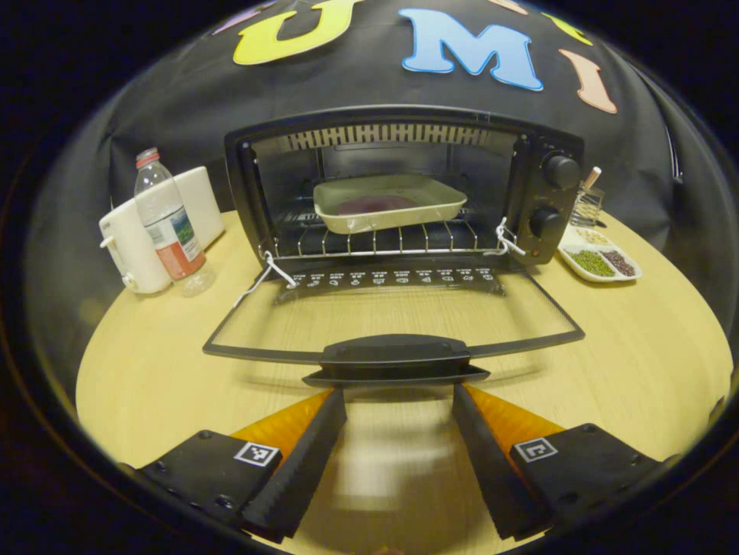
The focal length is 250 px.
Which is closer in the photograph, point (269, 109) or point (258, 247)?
point (258, 247)

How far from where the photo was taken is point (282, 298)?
0.256 meters

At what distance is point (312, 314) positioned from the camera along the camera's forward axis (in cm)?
23.6

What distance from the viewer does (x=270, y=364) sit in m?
0.193

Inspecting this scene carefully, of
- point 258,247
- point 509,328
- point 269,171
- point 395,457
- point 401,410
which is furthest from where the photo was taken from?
point 258,247

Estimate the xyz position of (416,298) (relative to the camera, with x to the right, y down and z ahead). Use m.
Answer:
(0.047, 0.024, 0.243)

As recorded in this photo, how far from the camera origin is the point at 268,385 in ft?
0.576

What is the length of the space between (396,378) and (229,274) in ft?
0.981

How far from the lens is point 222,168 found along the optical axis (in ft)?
1.554

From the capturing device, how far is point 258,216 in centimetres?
23.5

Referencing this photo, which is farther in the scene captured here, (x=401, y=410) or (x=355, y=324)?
(x=355, y=324)

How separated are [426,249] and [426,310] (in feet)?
0.253

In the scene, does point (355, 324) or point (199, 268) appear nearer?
point (355, 324)

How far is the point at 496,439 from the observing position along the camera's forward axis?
7.0 centimetres

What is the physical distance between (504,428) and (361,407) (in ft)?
0.340

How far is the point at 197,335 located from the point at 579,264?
1.638ft

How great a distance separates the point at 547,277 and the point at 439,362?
0.231 m

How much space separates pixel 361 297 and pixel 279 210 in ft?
0.489

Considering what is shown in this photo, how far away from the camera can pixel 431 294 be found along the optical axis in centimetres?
24.6

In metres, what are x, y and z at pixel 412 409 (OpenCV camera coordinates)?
(0.028, 0.105, 0.148)

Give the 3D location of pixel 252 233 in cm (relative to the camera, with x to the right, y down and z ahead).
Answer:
(-12.8, -5.4, 24.5)

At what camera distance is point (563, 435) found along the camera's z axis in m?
0.053

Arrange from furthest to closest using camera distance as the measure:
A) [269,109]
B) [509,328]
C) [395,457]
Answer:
[269,109] > [509,328] > [395,457]
